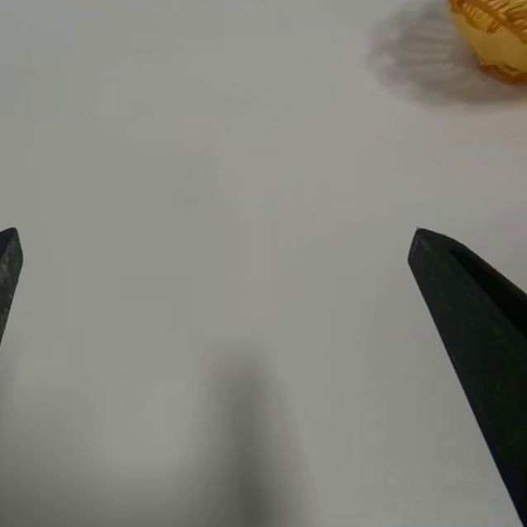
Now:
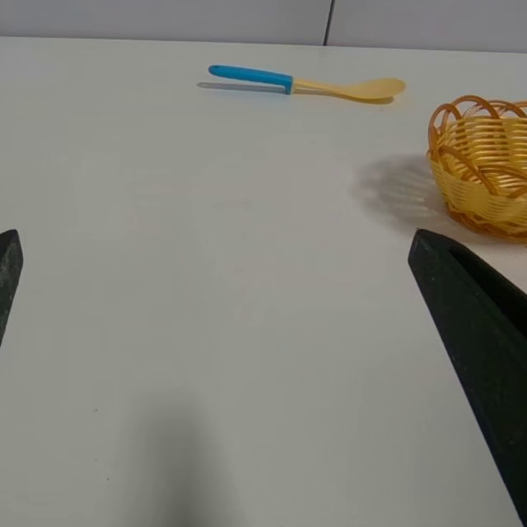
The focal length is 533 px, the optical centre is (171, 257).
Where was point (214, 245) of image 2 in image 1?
[223, 160]
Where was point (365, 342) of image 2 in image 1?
[392, 242]
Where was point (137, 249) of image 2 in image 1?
[145, 181]
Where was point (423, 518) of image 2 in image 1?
[461, 422]
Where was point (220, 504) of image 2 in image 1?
[261, 438]
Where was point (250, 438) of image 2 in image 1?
[283, 367]
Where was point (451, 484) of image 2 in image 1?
hidden
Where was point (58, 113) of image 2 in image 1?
[37, 33]
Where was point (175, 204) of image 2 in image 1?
[176, 119]
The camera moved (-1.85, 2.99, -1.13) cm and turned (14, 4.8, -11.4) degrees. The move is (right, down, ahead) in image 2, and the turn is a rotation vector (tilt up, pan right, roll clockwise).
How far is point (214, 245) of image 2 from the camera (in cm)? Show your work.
In image 1: (223, 160)
Lens distortion: small
Without the rotation = (223, 160) rotated by (-14, -4.8, 11.4) degrees = (183, 298)
Disparity in y = 298 - 245 = 53 px
Pixels from centre = 298 - 257 = 41 px
Depth = (focal length * move down - pixels from centre * move ahead) / disparity = (533 * 2.99 - 41 * (-1.13)) / 53 = (1593.67 - (-46.33)) / 53 = 1640 / 53 = 30.9 cm
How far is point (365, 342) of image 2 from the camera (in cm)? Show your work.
In image 1: (392, 242)
Lens distortion: small
Without the rotation = (392, 242) rotated by (-14, -4.8, 11.4) degrees = (333, 412)
Disparity in y = 412 - 342 = 70 px
Pixels from centre = 412 - 257 = 155 px
Depth = (focal length * move down - pixels from centre * move ahead) / disparity = (533 * 2.99 - 155 * (-1.13)) / 70 = (1593.67 - (-175.15)) / 70 = 1768.82 / 70 = 25.3 cm
